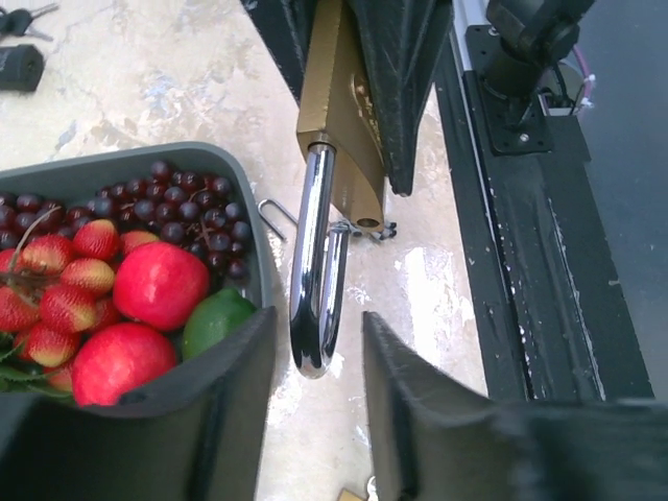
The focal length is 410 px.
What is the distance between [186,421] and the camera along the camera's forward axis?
61 mm

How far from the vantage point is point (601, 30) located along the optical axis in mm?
536

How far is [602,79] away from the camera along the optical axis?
0.51 meters

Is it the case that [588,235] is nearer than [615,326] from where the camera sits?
No

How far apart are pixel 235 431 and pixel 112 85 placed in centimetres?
54.6

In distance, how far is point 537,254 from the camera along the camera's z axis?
42.2 centimetres

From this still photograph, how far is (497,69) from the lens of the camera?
1.525 ft

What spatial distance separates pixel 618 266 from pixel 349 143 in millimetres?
414

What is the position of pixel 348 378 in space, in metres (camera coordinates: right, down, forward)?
(0.007, 0.116, 0.378)

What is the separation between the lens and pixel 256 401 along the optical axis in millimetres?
104

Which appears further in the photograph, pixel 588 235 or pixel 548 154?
pixel 548 154

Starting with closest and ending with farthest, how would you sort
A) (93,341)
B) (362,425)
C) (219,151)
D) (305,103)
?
(305,103) → (93,341) → (362,425) → (219,151)

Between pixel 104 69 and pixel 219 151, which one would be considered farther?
pixel 104 69

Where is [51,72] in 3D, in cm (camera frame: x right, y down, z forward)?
(-36.1, -22.7, 50.3)

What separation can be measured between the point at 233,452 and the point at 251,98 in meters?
0.48

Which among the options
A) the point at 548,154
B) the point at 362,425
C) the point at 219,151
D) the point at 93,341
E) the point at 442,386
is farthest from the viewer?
the point at 548,154

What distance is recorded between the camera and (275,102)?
0.49 metres

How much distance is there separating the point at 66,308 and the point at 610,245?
505mm

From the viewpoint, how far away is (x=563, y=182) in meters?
0.45

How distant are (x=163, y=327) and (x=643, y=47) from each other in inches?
26.03

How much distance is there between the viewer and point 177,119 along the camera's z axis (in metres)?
0.48

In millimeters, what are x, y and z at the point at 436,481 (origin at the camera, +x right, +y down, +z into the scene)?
(13, 32, 57)
